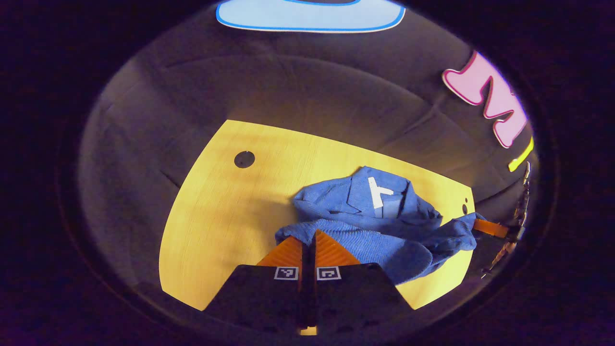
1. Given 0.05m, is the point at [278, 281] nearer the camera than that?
No
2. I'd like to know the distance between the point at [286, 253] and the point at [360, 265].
About 0.053m
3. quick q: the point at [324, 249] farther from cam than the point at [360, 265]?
Yes
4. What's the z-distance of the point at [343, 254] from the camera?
About 0.094m
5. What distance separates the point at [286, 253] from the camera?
About 0.098m
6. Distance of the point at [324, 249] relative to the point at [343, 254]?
About 0.016m
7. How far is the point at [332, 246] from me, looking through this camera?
About 0.108m
